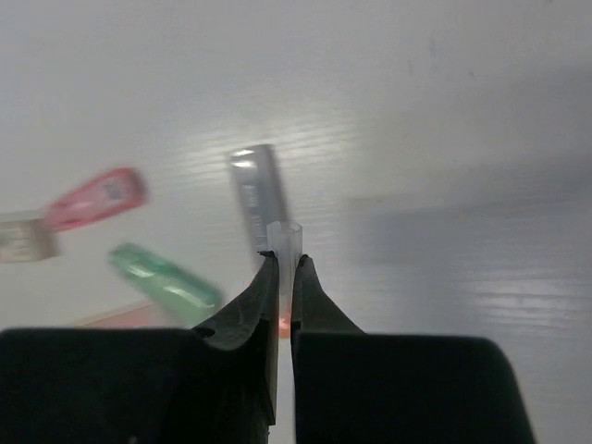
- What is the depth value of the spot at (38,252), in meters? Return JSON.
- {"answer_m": 0.27}
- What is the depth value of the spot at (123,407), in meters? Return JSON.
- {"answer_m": 0.03}
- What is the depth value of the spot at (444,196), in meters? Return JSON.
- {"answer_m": 0.19}
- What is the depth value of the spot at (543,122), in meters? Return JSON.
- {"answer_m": 0.17}
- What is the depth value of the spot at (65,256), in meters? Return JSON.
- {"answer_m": 0.27}
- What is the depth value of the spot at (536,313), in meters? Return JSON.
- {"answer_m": 0.19}
